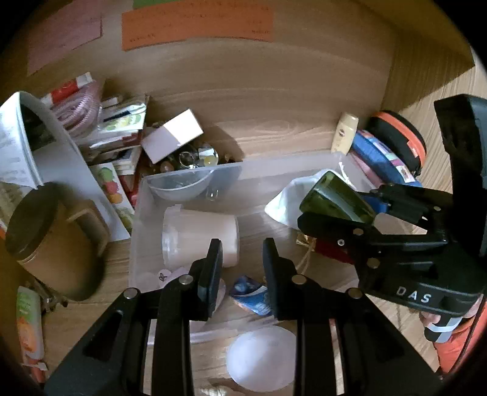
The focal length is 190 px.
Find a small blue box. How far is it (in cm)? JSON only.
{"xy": [251, 294], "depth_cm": 16.0}
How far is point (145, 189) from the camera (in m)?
0.17
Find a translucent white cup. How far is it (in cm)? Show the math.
Pixel: (199, 236)
Opposite edges: (161, 239), (239, 239)
Span in the image = 239 - 161 = 78 px
Actual span ≈ 6.7 cm
Depth = focal length × actual span / span in the image = 190 × 6.7 / 78 = 16.3 cm
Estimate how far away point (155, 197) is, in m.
0.19
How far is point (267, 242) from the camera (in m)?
0.11
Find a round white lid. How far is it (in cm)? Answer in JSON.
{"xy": [262, 355], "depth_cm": 10.9}
